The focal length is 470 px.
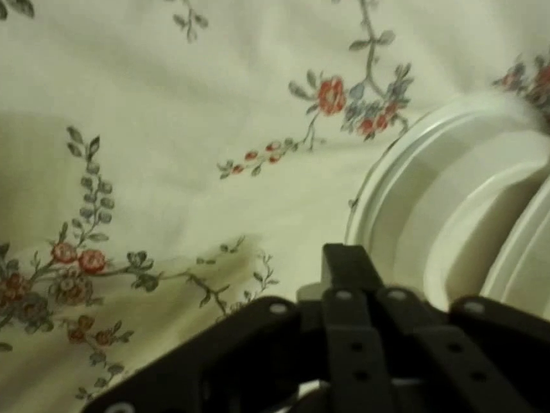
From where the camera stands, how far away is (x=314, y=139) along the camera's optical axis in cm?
20.7

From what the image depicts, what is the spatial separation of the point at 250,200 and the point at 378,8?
3.70 inches

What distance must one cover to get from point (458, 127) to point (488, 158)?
22mm

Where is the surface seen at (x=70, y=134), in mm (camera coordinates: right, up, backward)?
(-77, 27, -176)

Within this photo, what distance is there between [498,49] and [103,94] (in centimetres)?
17.1

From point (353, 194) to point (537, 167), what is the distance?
0.266ft

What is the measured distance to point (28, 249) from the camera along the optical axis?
0.621 ft

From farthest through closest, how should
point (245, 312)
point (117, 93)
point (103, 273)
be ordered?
point (103, 273) → point (117, 93) → point (245, 312)

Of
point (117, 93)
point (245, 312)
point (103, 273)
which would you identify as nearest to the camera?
point (245, 312)

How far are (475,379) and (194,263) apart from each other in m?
0.15

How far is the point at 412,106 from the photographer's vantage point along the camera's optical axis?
0.21 m

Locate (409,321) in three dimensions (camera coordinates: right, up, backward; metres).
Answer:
(0.033, -0.028, -0.116)

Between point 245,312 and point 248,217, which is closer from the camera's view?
point 245,312

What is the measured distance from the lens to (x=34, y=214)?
0.18 meters

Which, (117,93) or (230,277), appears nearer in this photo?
(117,93)

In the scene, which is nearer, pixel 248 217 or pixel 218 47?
pixel 218 47

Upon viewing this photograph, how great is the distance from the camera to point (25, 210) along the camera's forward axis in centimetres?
18.3

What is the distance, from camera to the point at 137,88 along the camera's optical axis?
0.17m

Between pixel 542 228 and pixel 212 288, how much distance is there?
0.496 ft

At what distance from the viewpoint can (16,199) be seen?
0.592 ft

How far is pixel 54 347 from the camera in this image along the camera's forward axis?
0.21 meters

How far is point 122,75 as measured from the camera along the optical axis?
172mm

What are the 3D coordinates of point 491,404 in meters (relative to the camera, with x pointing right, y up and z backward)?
(0.036, -0.033, -0.080)
